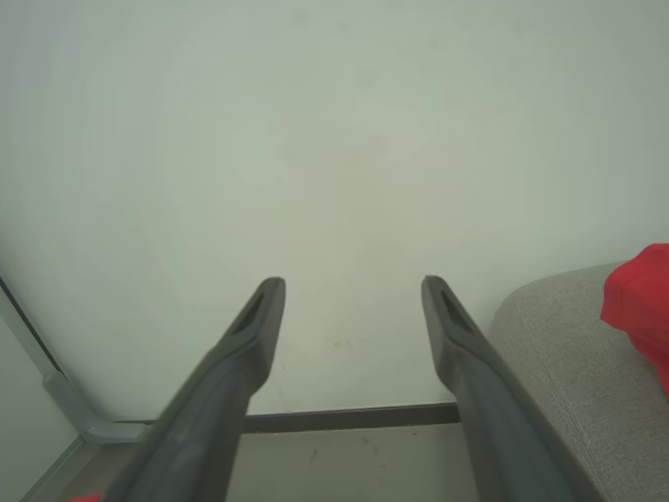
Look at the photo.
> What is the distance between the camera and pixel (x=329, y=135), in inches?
18.9
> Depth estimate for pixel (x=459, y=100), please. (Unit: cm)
42.6
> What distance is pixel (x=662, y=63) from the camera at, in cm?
35.8
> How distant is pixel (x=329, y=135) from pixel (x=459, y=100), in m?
0.169
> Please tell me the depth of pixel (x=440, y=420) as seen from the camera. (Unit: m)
0.618
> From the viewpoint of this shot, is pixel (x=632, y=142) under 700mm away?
yep
